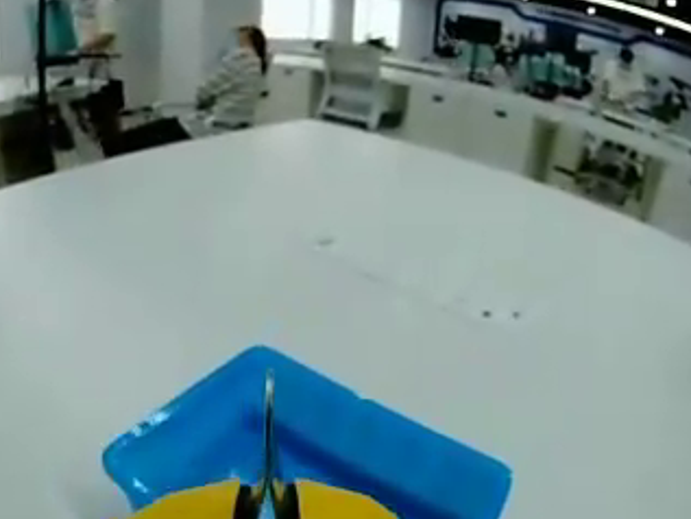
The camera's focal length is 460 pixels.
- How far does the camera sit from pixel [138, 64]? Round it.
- approximately 4.1 m
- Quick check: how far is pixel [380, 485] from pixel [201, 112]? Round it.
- approximately 2.0 m
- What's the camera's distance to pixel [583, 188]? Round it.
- approximately 3.9 m
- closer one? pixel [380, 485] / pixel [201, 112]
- pixel [380, 485]
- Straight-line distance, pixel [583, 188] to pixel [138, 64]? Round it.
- approximately 4.5 m
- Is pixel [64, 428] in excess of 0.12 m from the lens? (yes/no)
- yes
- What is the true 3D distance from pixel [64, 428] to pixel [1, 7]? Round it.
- approximately 4.6 m
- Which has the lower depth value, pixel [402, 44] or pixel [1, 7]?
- pixel [1, 7]
